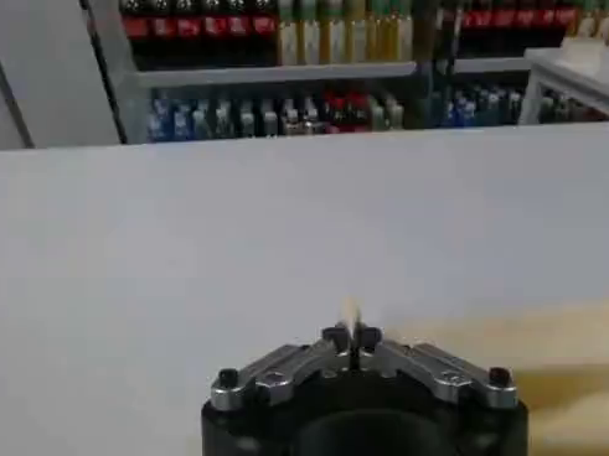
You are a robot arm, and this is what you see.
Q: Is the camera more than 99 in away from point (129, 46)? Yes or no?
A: no
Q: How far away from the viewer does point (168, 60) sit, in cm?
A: 124.5
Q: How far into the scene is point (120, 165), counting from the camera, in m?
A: 0.542
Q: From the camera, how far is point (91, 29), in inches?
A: 42.6
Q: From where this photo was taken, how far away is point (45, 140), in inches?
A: 75.5
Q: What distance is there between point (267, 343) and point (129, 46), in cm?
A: 120.9
